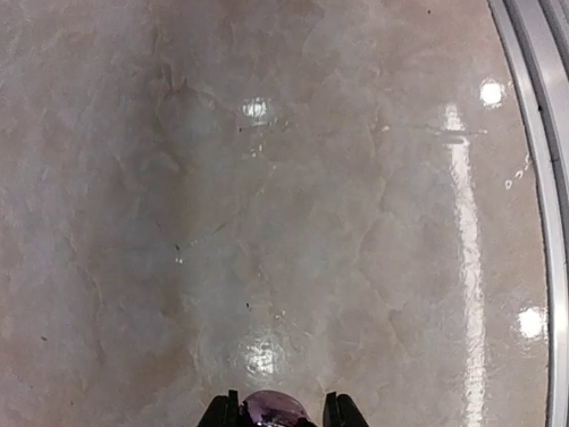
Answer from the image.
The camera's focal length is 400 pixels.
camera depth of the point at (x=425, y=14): 9 inches
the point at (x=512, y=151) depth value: 8 inches
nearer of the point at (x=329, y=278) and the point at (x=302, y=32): the point at (x=329, y=278)
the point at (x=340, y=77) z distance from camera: 9 inches
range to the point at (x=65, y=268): 9 inches
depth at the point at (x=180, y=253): 8 inches
